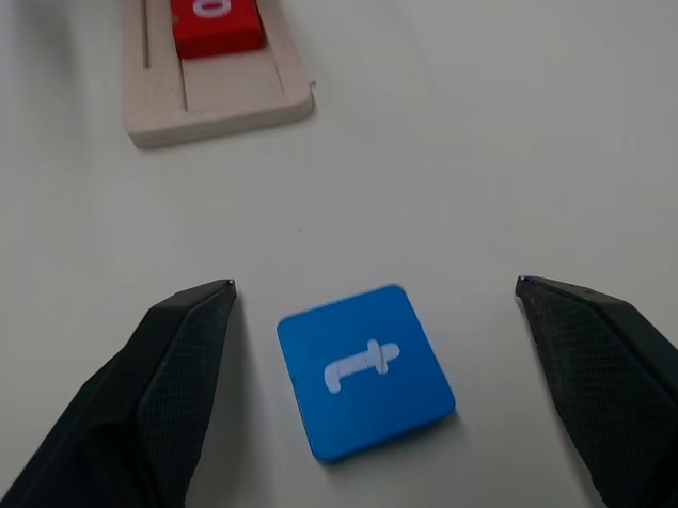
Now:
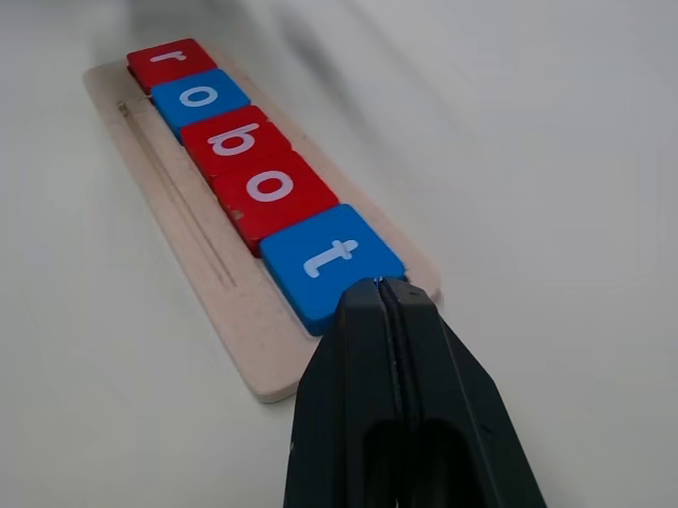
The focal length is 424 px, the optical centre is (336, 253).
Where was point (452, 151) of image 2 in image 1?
out of view
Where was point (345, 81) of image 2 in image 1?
out of view
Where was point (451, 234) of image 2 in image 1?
[348, 15]
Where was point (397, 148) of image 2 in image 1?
out of view
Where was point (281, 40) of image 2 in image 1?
out of view
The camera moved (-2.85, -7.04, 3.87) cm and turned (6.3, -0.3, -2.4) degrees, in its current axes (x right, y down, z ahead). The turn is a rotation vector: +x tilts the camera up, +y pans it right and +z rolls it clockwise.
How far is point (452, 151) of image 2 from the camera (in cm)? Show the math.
Match in image 1: out of view, so can't triangulate
Depth by eye ~ 16.8 cm
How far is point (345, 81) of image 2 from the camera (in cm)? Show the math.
Match in image 1: out of view, so can't triangulate
Depth by eye ~ 19.6 cm
